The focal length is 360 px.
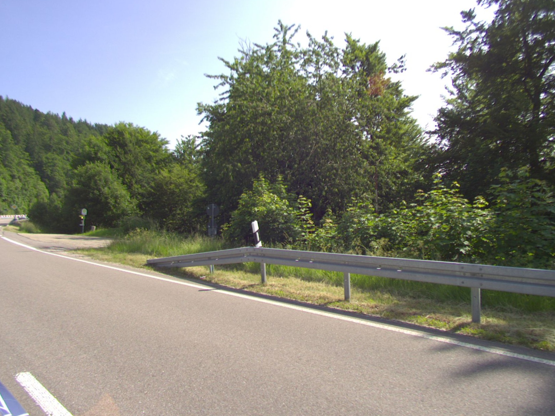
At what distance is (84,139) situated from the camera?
183 ft

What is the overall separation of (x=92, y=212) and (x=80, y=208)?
4.72 ft

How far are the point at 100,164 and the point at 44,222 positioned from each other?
11.6m

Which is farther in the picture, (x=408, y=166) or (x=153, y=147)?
(x=153, y=147)

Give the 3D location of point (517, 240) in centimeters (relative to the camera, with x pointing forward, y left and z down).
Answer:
(749, -500, 65)

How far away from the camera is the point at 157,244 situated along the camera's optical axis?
45.9 feet

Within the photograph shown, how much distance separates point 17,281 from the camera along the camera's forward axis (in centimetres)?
819

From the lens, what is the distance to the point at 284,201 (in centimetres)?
1219

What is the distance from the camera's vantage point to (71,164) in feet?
193

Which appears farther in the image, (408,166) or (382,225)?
(408,166)

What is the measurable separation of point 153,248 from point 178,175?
130 ft

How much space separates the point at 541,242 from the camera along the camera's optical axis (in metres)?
7.29

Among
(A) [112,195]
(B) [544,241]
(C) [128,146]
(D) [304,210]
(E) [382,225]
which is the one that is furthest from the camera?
(C) [128,146]

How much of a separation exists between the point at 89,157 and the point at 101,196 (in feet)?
40.9

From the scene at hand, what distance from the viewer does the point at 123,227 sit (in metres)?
40.9

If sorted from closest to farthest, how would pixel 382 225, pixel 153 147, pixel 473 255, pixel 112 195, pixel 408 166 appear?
pixel 473 255, pixel 382 225, pixel 408 166, pixel 112 195, pixel 153 147

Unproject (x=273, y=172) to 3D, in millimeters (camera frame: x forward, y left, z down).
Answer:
(21611, 235, -2114)

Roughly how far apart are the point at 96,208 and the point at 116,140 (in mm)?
17205

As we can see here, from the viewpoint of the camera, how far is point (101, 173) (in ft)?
142

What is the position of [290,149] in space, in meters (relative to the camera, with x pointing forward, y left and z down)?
(20.29, -0.75, -3.24)

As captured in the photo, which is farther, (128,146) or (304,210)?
(128,146)

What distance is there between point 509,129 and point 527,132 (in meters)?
3.10

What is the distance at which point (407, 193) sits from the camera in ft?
69.6
